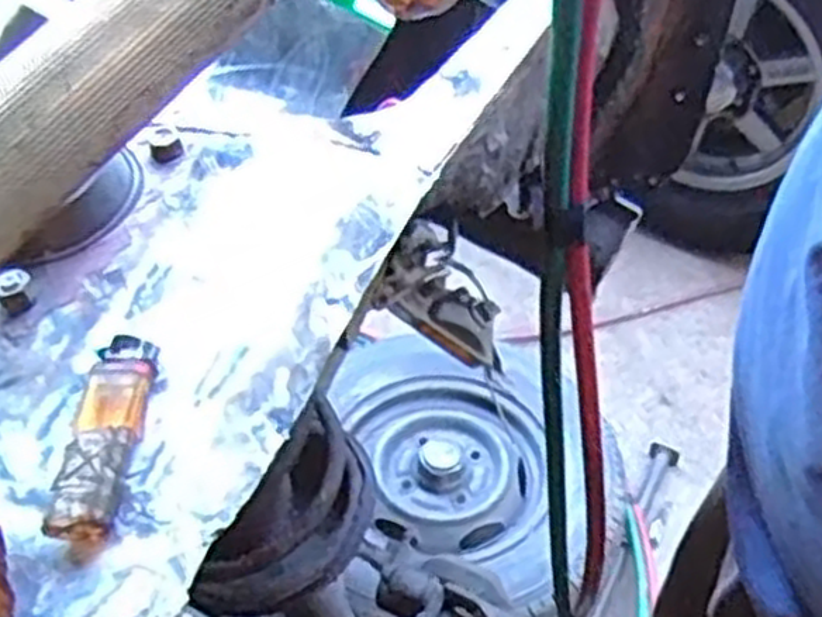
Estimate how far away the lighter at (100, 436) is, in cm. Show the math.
Edges: (139, 337), (68, 558)
True span ≈ 8.5 cm
Span in pixels = √((139 - 68)² + (558 - 337)²) = 232 px
Focal length ≈ 980 px
Depth = focal length · true span / span in pixels = 980 · 8.5 / 232 = 35.9 cm
